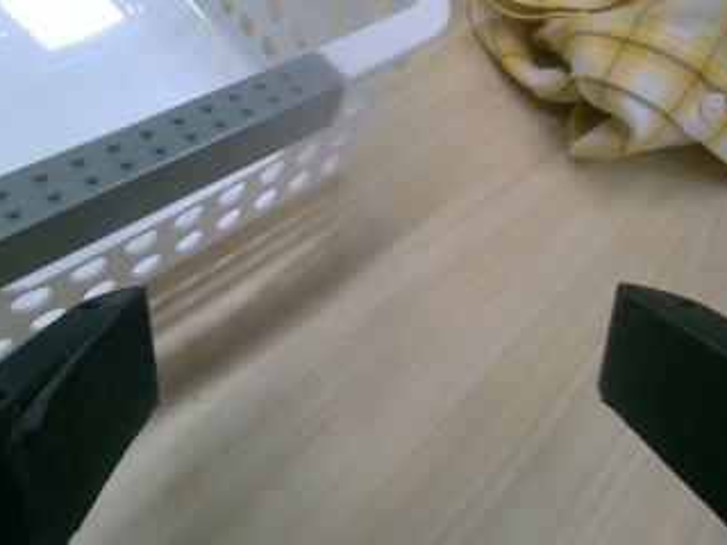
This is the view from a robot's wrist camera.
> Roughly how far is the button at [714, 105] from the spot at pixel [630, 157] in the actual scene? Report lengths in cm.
Looks like 4 cm.
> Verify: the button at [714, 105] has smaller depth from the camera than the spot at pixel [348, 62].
No
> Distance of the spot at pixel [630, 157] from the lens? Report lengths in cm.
The depth is 24 cm.
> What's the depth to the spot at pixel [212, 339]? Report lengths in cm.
Around 15 cm.
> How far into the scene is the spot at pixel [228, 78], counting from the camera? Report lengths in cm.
19 cm or so.
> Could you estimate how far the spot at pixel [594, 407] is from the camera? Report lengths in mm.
Its depth is about 172 mm.
